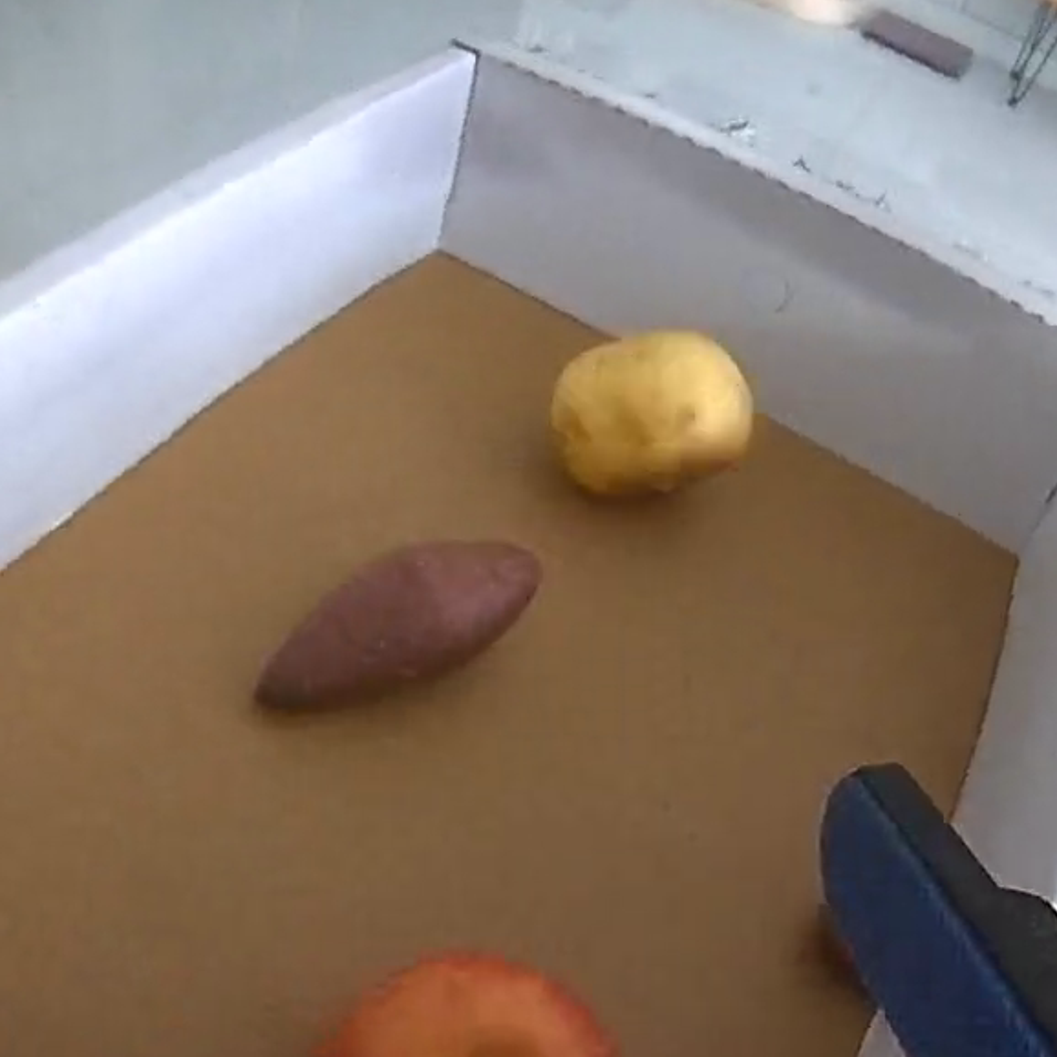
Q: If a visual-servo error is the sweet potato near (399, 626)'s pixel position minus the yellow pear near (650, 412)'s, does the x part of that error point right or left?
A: left
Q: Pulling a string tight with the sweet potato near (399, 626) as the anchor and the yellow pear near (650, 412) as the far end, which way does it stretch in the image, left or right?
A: right
